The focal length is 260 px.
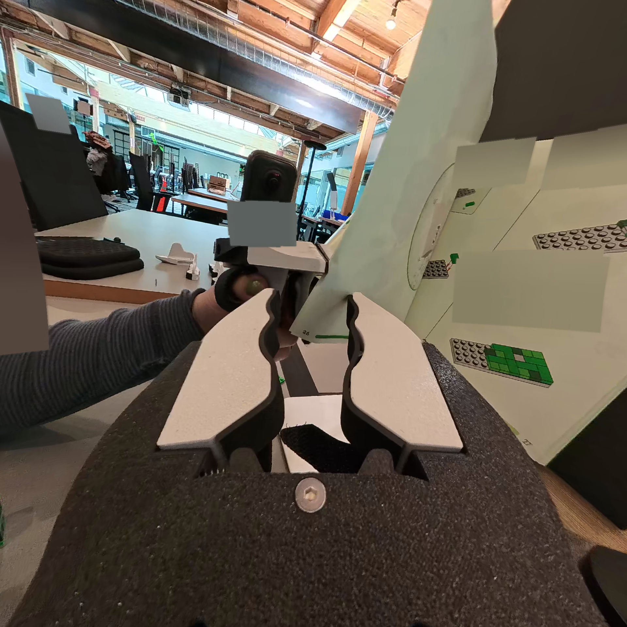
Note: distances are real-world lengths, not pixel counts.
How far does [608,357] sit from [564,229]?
7.9 centimetres

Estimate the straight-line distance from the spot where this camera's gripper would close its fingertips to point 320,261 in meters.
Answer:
0.021

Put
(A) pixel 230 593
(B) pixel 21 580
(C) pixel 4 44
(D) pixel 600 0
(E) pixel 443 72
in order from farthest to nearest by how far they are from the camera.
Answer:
(C) pixel 4 44 → (D) pixel 600 0 → (B) pixel 21 580 → (E) pixel 443 72 → (A) pixel 230 593

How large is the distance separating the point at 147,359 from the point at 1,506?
0.126 m

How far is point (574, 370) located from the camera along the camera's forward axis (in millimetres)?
129

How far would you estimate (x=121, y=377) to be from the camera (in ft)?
0.793

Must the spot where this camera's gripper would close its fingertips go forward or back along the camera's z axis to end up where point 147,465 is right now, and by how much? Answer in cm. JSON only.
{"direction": "back", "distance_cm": 8.6}

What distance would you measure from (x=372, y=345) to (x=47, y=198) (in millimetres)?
1126

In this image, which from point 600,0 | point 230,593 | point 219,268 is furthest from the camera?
point 219,268

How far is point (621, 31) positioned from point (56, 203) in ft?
3.934

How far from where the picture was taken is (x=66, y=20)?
11.212 ft

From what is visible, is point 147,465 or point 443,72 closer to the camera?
point 147,465

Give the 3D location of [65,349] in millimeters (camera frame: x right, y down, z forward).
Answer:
(-216, 31, 229)

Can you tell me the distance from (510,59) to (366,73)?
5.502m

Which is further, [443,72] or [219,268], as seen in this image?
[219,268]

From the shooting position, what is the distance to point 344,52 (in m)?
3.713

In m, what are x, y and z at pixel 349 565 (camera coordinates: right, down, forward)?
(0.006, 0.039, 0.041)

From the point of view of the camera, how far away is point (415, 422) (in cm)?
6.7

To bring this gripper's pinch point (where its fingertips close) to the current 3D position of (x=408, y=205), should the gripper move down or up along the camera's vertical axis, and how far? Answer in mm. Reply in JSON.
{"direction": "up", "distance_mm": 47}

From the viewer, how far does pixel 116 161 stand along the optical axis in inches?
143.72

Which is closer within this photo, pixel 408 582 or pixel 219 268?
pixel 408 582

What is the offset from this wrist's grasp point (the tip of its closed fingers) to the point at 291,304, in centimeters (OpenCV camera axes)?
(-1.6, 0.3, 4.8)

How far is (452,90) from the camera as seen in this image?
0.134 m

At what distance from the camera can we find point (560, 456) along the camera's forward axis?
0.123 metres

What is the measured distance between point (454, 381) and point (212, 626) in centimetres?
7.3

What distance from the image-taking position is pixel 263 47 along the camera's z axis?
142.61 inches

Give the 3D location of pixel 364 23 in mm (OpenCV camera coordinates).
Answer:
(704, -3972, 3601)
